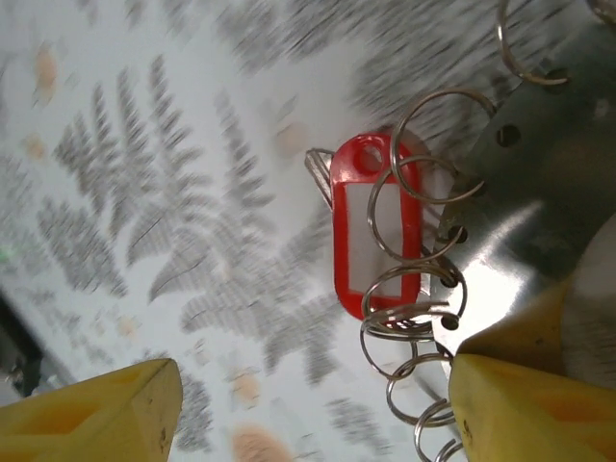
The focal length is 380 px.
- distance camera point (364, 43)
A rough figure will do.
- 8 centimeters
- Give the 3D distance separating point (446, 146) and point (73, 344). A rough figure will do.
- 25 centimeters
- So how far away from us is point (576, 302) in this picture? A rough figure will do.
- 8 centimeters
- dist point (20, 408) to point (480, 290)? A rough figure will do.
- 9 centimeters
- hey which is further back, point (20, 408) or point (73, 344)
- point (73, 344)
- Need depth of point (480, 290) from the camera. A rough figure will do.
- 8 centimeters
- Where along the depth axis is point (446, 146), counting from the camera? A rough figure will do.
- 8 centimeters
